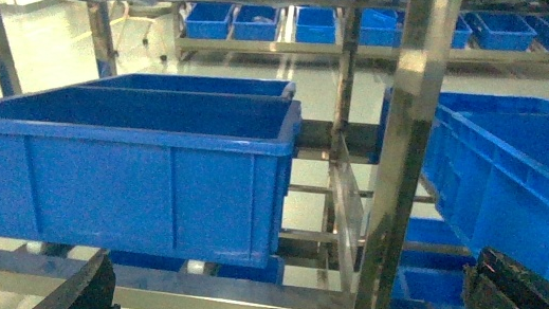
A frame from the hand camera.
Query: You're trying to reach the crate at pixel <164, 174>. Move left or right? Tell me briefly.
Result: To grasp the crate at pixel <164, 174>, the jaws have to slide left.
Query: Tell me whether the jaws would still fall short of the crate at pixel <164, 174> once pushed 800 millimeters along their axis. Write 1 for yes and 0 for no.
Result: 0
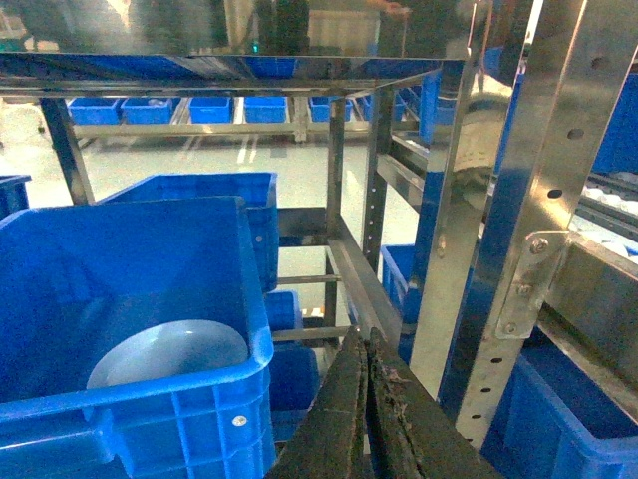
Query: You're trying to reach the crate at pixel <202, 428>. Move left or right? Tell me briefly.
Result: To grasp the crate at pixel <202, 428>, the jaws have to slide left.
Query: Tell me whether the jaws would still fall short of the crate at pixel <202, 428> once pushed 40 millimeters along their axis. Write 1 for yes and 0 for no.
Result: 1
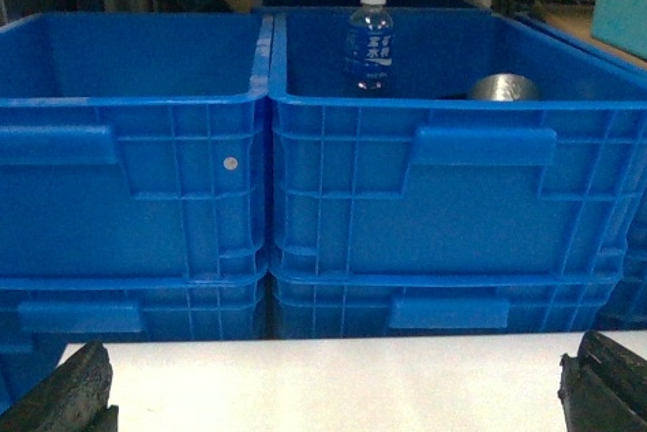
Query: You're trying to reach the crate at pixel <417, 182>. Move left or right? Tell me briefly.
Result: To grasp the crate at pixel <417, 182>, the jaws have to slide right.
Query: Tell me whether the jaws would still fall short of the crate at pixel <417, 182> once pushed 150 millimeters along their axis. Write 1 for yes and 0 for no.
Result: 1
